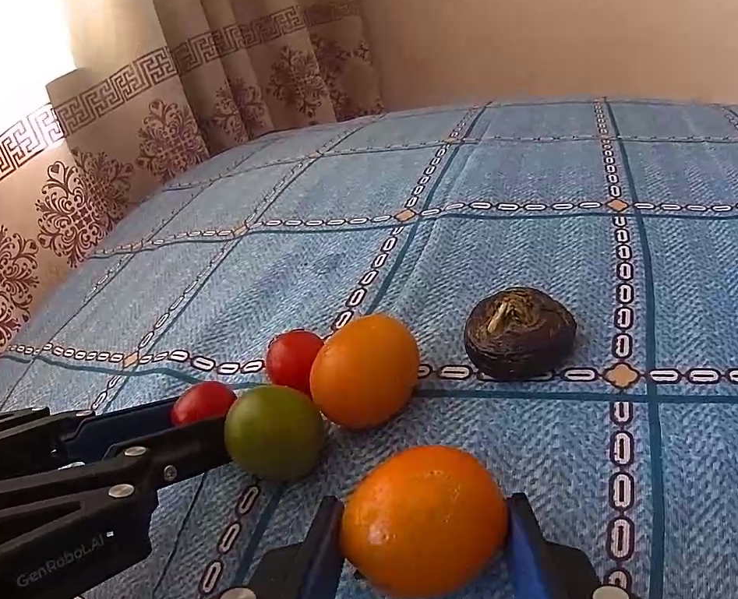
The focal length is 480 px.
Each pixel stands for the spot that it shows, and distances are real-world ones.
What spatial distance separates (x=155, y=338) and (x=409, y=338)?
0.556ft

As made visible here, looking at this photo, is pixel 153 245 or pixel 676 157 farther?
pixel 153 245

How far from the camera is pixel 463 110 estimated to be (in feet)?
1.55

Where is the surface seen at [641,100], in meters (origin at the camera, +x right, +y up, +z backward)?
(0.271, 0.222, -0.413)

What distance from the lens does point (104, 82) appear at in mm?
565

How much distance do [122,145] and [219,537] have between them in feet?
2.10

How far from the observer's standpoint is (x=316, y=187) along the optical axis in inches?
14.32

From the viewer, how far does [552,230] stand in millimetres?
242

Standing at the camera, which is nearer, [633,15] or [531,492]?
[531,492]

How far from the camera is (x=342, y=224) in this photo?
311mm

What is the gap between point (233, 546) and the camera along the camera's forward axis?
5.68 inches

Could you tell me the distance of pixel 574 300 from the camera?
19.2 centimetres

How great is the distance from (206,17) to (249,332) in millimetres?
643

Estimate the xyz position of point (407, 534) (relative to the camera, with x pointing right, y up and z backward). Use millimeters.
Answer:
(8, -51, -95)

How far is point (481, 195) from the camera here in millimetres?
285

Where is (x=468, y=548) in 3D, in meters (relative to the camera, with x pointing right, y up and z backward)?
(0.022, -0.055, -0.094)

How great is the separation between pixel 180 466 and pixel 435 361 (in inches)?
4.12

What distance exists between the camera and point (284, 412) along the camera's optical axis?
0.493 ft

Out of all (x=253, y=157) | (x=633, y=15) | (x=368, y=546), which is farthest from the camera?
(x=633, y=15)

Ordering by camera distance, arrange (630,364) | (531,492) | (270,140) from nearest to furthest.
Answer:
1. (531,492)
2. (630,364)
3. (270,140)

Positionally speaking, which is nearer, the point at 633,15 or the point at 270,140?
the point at 270,140

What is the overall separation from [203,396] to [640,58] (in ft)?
3.63

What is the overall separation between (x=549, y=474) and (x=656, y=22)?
1090 millimetres
